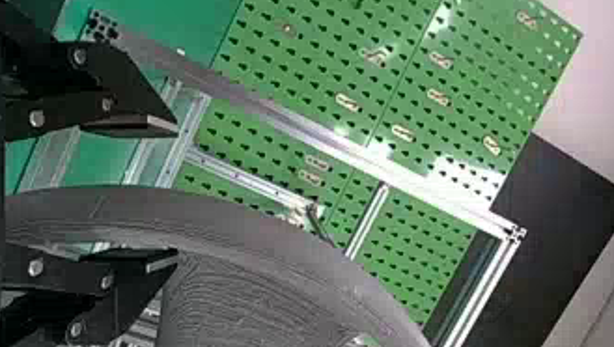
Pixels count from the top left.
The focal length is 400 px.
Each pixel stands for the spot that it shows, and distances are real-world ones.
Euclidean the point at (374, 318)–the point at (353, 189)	110.5 cm
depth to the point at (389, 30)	118.3 cm
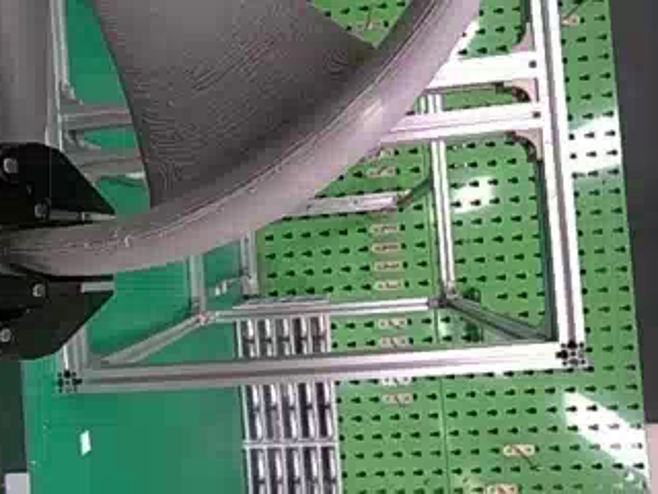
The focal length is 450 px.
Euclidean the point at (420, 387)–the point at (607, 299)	52.8 cm
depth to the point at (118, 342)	48.3 cm
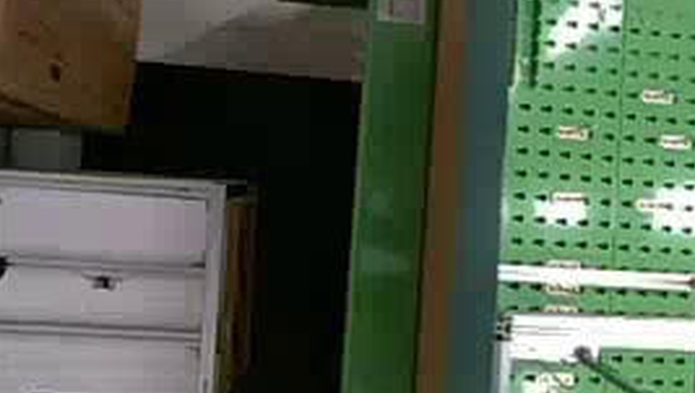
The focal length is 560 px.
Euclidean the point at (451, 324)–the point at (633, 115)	109.1 cm
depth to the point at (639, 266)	121.4 cm
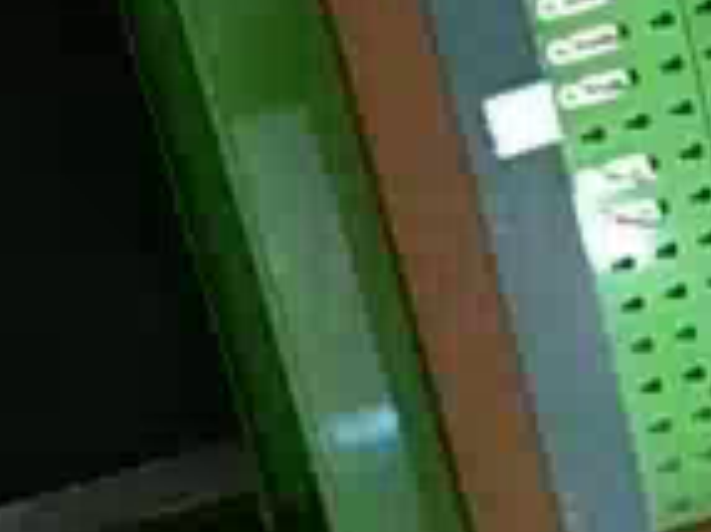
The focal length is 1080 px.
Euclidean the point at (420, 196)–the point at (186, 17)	12.5 cm
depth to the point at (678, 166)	132.2 cm
